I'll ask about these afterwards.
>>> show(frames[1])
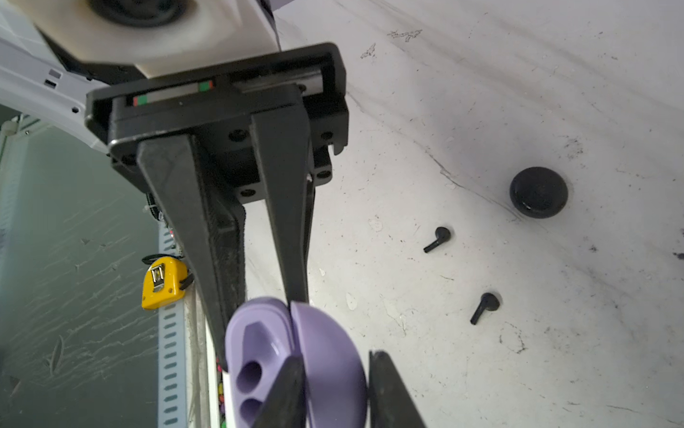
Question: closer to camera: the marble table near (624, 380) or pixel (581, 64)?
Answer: the marble table near (624, 380)

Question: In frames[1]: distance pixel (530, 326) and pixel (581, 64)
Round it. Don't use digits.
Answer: twenty-eight centimetres

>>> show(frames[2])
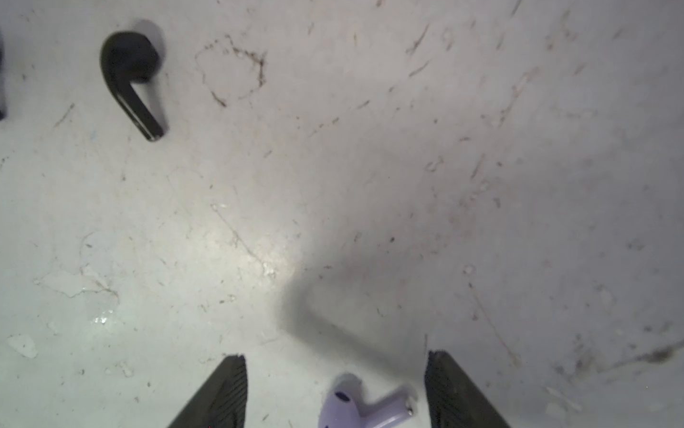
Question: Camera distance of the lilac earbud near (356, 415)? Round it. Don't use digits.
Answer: twelve centimetres

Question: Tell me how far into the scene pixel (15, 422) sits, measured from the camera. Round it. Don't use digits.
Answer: sixteen centimetres

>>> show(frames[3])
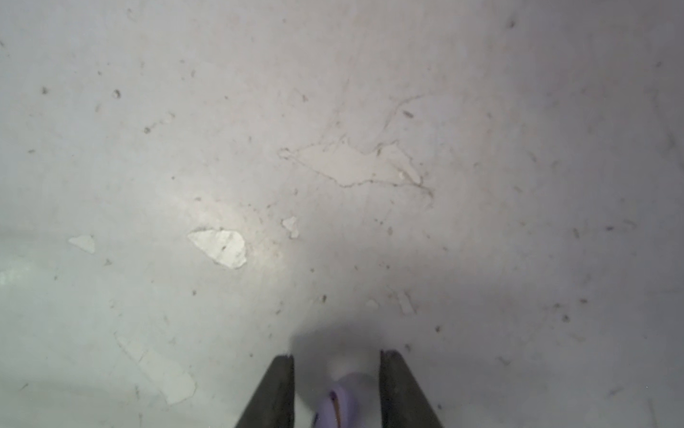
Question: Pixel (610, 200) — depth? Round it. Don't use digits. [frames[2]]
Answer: nine centimetres

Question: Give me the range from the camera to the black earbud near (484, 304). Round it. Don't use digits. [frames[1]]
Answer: thirty-one centimetres

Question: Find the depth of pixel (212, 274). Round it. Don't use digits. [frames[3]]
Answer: ten centimetres

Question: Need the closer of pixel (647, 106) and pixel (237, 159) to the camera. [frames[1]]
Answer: pixel (237, 159)

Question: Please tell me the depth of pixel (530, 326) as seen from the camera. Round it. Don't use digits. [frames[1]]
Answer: thirty-one centimetres

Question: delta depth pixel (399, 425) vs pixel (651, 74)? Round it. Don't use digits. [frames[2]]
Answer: four centimetres

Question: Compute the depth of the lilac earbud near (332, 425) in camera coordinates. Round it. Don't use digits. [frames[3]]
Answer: nine centimetres

